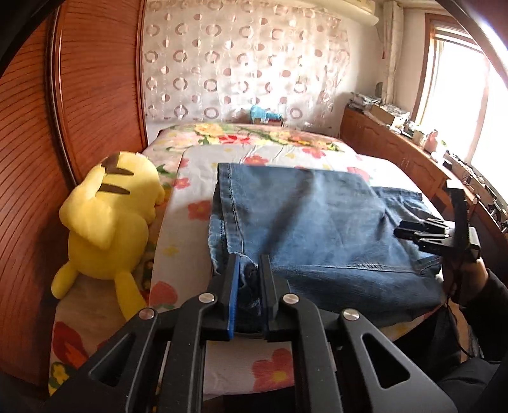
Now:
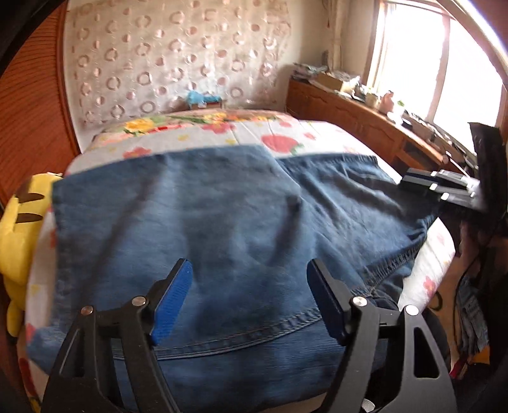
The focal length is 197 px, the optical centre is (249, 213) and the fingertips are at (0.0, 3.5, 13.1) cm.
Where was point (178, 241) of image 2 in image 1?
[329, 222]
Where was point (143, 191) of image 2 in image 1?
[303, 188]
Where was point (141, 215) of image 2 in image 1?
[307, 201]
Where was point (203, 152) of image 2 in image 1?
[330, 173]
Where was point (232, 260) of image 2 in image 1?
[358, 238]
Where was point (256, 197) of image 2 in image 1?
[365, 208]
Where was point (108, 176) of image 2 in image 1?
[271, 171]
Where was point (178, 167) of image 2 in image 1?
[320, 180]
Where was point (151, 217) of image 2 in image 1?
[314, 205]
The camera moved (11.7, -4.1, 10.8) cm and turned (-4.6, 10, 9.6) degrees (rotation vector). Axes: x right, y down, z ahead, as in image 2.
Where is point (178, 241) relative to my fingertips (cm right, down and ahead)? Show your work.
In image 1: (329, 222)
Lens distortion: too large to triangulate
Estimated depth ≈ 14.4 cm
Right of the camera ≈ -5.5 cm
Down from the camera ≈ 2.2 cm
From the fingertips = (right, down, depth) - fingertips = (-5.5, 2.2, 14.4) - (0.0, 3.5, 13.1) = (-5.5, -1.3, 1.3) cm
Is that point where the fingertips would close? no
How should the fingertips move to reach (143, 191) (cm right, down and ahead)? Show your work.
In image 1: (303, 188)
Lens distortion: too large to triangulate
Estimated depth ≈ 16.1 cm
Right of the camera ≈ -9.8 cm
Down from the camera ≈ -2.1 cm
From the fingertips = (right, down, depth) - fingertips = (-9.8, -2.1, 16.1) - (0.0, 3.5, 13.1) = (-9.8, -5.6, 3.0) cm
Is that point where the fingertips would close? no
